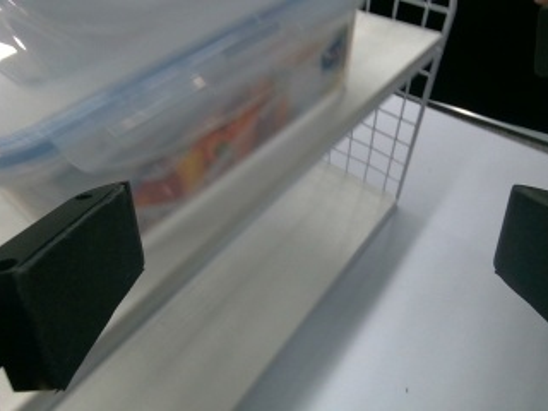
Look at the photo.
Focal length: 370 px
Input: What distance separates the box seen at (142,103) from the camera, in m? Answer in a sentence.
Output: The range from the camera to the box seen at (142,103) is 0.123m.
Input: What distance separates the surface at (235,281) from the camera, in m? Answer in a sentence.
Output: The range from the camera to the surface at (235,281) is 0.356m.
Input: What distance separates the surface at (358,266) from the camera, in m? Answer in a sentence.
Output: The range from the camera to the surface at (358,266) is 0.377m.
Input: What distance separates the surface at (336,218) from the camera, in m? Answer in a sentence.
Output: The range from the camera to the surface at (336,218) is 0.399m.
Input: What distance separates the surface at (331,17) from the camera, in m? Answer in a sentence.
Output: The range from the camera to the surface at (331,17) is 0.174m.
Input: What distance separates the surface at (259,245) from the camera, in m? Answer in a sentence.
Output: The range from the camera to the surface at (259,245) is 0.382m.
